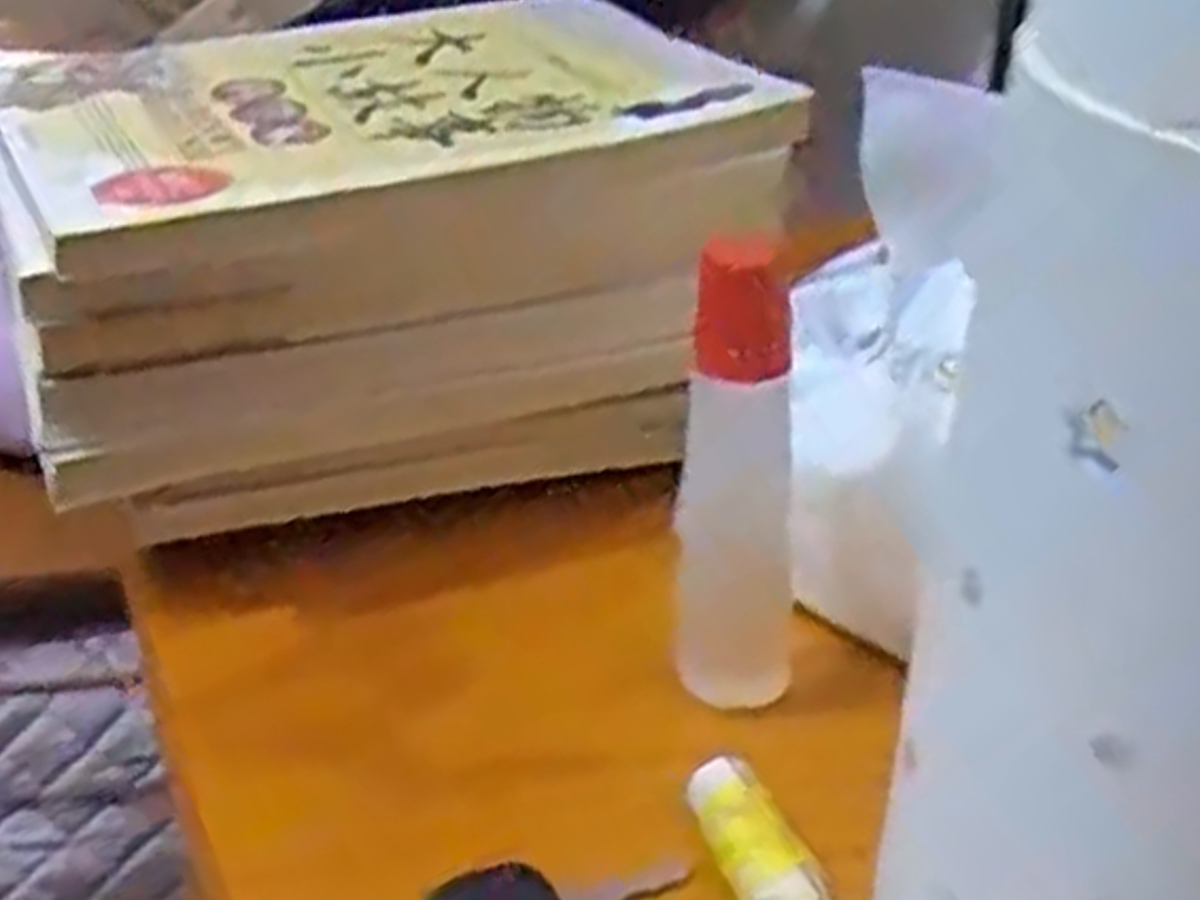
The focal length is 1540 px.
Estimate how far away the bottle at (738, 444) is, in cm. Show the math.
Endpoints: (732, 238), (732, 711)
Real size ≈ 11.9 cm
Apparent size = 711 − 238 = 473 px
Distance = focal length × real size ÷ apparent size = 1540 × 11.9 ÷ 473 = 38.7 cm
